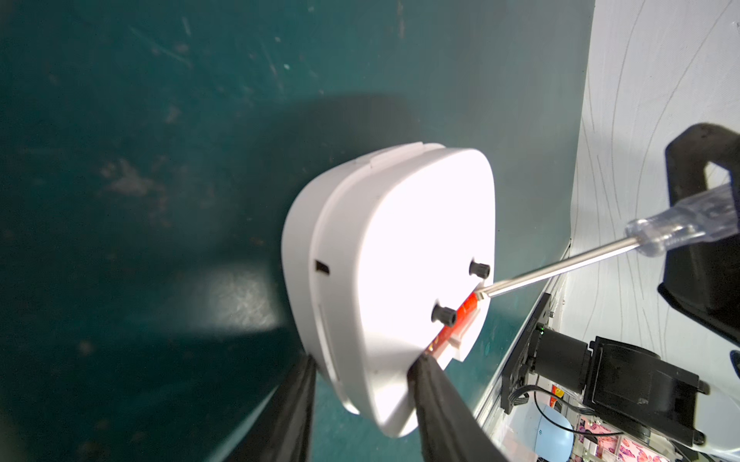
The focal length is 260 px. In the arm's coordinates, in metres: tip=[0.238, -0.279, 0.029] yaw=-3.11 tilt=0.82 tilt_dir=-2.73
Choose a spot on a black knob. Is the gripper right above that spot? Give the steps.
Black knob: at (445, 315)
Spot straight below the gripper: (367, 371)
Offset right in the picture ≈ 0.020 m
Offset up in the picture ≈ 0.021 m
Picture right, in the arm's axes = (cos(yaw), sin(yaw)) = (cos(-3.11), sin(-3.11)) = (-1.000, -0.032)
Picture up, in the arm's axes = (-sin(yaw), cos(yaw)) = (0.032, -1.000)
Move = offset right × picture right + offset up × picture up = 0.020 × (-1.000, -0.032) + 0.021 × (0.032, -1.000) = (-0.019, -0.022) m
Goal = tip + move = (0.238, -0.279) + (-0.019, -0.022) = (0.219, -0.301) m
Distance to move = √((-0.019)² + (-0.022)²) = 0.029 m
Lined up (within 0.02 m)? 0.029 ≥ 0.02, so no
